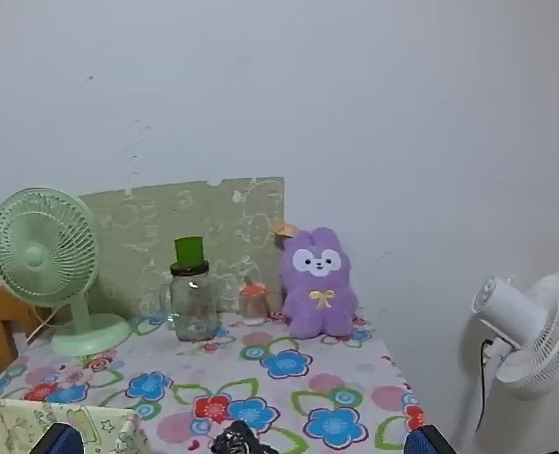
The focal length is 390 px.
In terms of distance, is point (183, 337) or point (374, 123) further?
point (374, 123)

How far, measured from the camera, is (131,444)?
11.23 inches

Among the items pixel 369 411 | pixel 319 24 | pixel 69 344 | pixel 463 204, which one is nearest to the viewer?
pixel 369 411

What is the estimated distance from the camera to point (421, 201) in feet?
2.67

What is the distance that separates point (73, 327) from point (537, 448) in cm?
150.0

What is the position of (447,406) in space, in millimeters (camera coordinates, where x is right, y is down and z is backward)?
(474, 459, -903)

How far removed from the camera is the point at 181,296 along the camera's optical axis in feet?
2.20

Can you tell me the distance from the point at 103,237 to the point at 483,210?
2.818 feet

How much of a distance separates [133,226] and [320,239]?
0.39m

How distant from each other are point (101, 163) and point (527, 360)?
0.97 m

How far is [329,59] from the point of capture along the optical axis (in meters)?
0.75

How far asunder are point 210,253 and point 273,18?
1.712 feet

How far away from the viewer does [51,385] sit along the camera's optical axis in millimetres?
519

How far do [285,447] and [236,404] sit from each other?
11.3cm

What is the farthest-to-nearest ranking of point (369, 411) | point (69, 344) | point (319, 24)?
point (319, 24) → point (69, 344) → point (369, 411)

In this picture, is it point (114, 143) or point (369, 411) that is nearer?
point (369, 411)

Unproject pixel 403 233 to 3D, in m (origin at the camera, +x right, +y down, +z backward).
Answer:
(0.271, 0.006, -0.821)

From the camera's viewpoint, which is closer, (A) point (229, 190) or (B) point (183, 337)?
(B) point (183, 337)

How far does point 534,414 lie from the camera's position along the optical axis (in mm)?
946

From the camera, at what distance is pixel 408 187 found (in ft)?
2.65

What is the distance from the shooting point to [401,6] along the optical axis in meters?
0.73

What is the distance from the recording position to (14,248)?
53.7cm

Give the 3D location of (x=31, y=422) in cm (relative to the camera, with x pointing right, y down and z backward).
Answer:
(-26.9, 19.9, -31.4)
